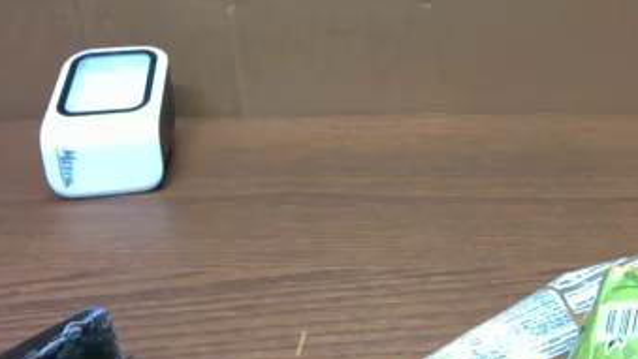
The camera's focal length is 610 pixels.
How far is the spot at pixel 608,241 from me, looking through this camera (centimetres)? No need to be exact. 42
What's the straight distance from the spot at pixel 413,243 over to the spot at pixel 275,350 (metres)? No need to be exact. 0.13
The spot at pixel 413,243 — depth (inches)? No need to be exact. 17
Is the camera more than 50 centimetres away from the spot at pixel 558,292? no
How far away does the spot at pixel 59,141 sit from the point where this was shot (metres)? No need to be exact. 0.51
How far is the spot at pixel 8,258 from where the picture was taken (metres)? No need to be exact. 0.47
